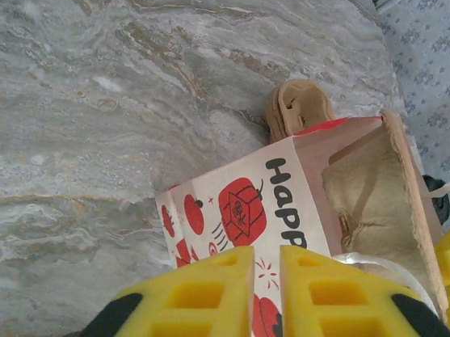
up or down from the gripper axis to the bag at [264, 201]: down
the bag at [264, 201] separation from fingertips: 9.4 centimeters
